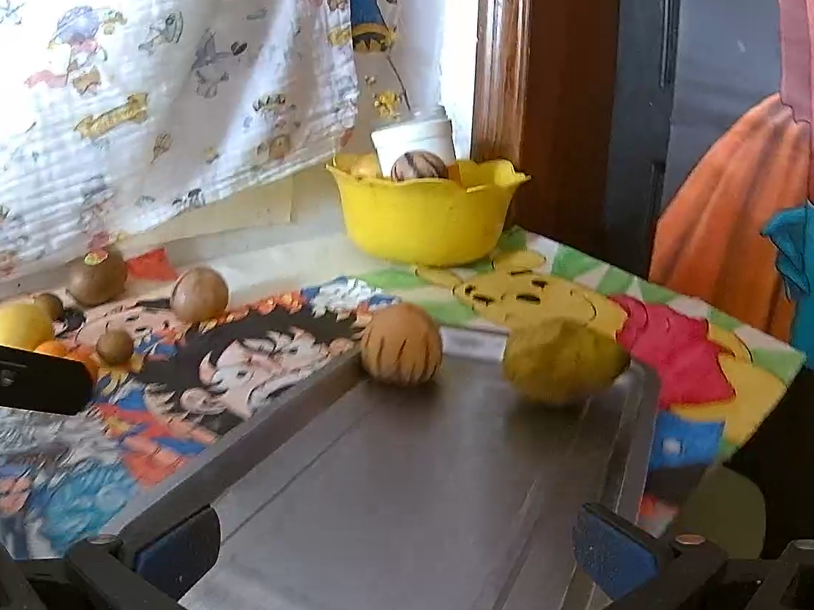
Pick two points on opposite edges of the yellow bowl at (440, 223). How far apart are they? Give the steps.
Real size ~ 16.4 cm
Opposite edges: (343, 209), (505, 214)
Apparent size = sqrt((505 - 343)**2 + (214 - 209)**2) = 162 px
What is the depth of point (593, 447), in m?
0.28
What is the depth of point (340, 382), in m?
0.34
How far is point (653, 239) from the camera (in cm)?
72.1
